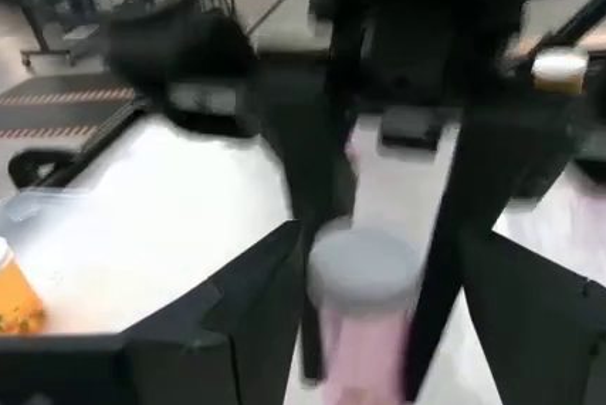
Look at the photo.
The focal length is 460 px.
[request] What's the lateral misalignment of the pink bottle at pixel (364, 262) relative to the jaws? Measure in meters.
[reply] left: 0.005 m
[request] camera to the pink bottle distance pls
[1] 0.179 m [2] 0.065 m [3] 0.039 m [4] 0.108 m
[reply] 4
